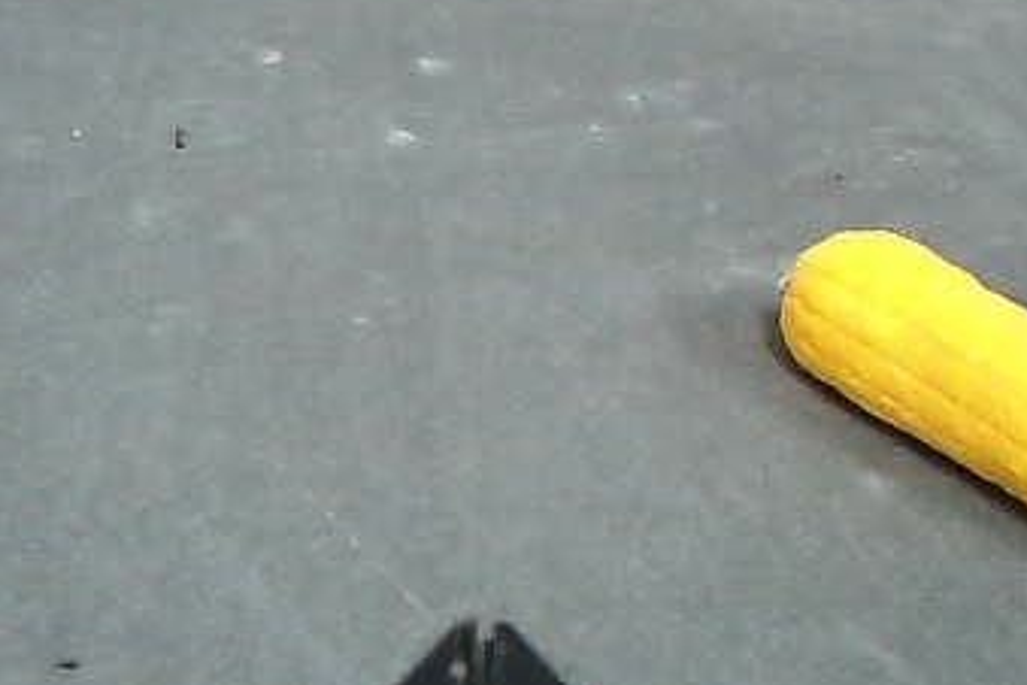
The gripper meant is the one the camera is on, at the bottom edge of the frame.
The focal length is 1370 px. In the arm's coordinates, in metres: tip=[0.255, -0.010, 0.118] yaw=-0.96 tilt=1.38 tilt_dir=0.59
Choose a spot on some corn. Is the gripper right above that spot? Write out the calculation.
Corn: pixel (1019, 401)
Going straight down, the gripper lands: below the image
Error right in the image ≈ 0.136 m
Error up in the image ≈ 0.183 m
Image right, in the arm's axes = (cos(yaw), sin(yaw)) = (cos(-0.96), sin(-0.96)) = (0.574, -0.819)
Image up, in the arm's axes = (-sin(yaw), cos(yaw)) = (0.819, 0.574)
Move = error right × image right + error up × image up = 0.136 × (0.574, -0.819) + 0.183 × (0.819, 0.574) = (0.228, -0.006) m
Goal = tip + move = (0.255, -0.010) + (0.228, -0.006) = (0.483, -0.016) m
Length of the move = √(0.228² + (-0.006)²) = 0.228 m
Lined up (within 0.02 m)? 0.228 ≥ 0.02, so no
